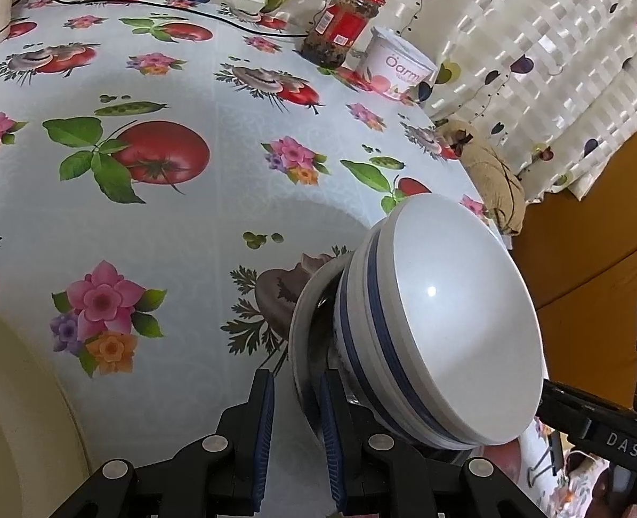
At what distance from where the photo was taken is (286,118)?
0.284m

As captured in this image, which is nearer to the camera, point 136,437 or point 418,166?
point 136,437

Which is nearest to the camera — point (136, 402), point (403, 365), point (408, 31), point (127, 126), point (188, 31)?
point (403, 365)

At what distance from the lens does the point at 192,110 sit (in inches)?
9.11

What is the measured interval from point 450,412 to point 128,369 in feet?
0.429

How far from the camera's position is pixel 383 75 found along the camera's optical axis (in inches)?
16.71

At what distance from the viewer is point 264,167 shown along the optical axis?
0.761 feet

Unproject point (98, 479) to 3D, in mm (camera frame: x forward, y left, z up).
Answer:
(51, 51, -50)

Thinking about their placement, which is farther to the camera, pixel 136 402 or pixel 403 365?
pixel 136 402

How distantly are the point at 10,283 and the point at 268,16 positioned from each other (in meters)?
0.539

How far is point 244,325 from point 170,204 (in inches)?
3.30

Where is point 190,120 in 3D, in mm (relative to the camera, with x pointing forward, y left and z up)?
(223, 95, 109)

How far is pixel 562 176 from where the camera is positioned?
721mm

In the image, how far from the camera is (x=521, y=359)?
5.11 inches

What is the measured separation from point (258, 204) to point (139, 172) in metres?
0.080

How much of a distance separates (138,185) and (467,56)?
667 mm

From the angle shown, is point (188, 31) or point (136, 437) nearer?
point (136, 437)

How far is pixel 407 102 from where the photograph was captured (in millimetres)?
493

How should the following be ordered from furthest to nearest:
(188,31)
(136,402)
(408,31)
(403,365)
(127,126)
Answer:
(408,31) → (188,31) → (127,126) → (136,402) → (403,365)

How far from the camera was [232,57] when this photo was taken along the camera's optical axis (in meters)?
0.313

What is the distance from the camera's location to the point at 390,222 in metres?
0.113

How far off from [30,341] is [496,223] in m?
0.750

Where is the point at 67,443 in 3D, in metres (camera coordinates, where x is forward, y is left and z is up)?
(0.077, 0.088, -0.062)
